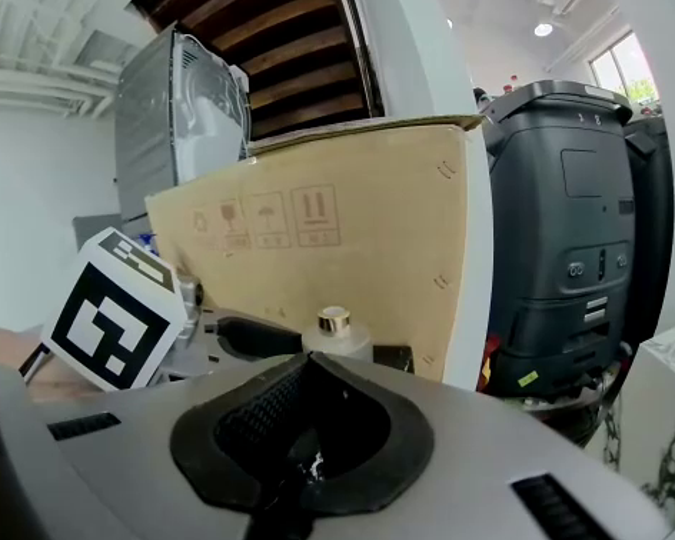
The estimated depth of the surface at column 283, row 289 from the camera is 28.7 centimetres.
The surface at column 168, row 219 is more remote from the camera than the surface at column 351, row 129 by 10.8 centimetres.
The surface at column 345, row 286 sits 26.8 centimetres from the camera.
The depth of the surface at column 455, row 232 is 22.1 centimetres.
